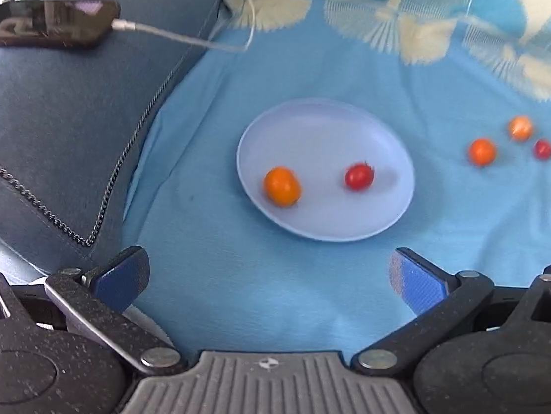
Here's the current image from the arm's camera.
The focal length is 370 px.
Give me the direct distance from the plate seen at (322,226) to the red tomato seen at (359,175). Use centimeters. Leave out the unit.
7

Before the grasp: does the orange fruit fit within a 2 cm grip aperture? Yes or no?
no

